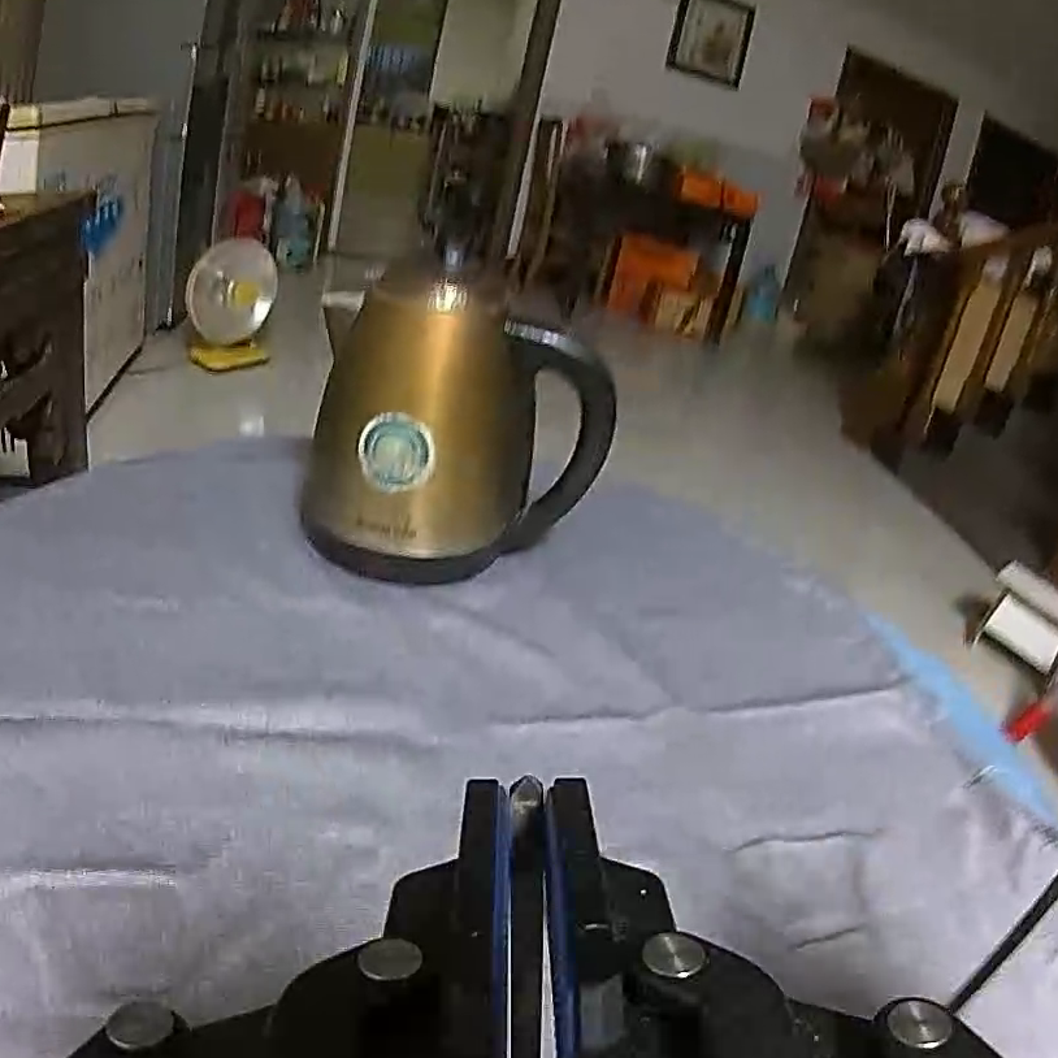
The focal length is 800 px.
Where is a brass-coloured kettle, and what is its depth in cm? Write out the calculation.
Location: (423, 447)
Opposite edges: (442, 581), (481, 272)
Span in the image = sqrt((481 - 442)^2 + (581 - 272)^2) = 311 px
True span ≈ 21.5 cm
Depth = focal length * true span / span in the image = 800 * 21.5 / 311 = 55.3 cm
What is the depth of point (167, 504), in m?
0.584
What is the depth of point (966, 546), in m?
2.464
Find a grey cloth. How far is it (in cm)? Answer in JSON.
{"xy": [120, 746], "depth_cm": 38.2}
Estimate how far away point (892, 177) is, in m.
4.295
